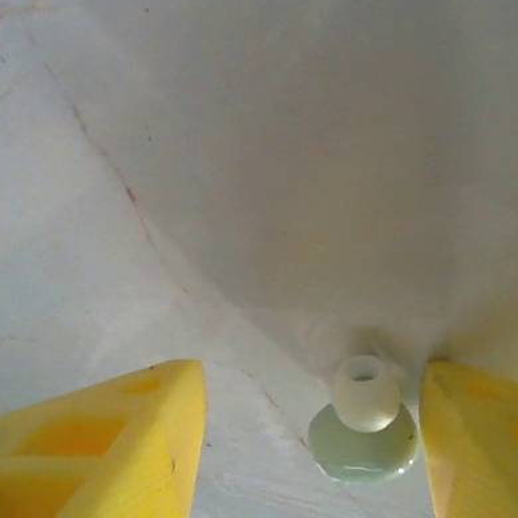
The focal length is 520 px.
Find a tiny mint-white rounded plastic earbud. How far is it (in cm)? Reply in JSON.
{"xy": [363, 419], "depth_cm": 8.6}
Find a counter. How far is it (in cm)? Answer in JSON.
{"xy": [282, 80], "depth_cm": 6.7}
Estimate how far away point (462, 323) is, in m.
0.079
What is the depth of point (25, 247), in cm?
12.0
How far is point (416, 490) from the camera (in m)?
0.114
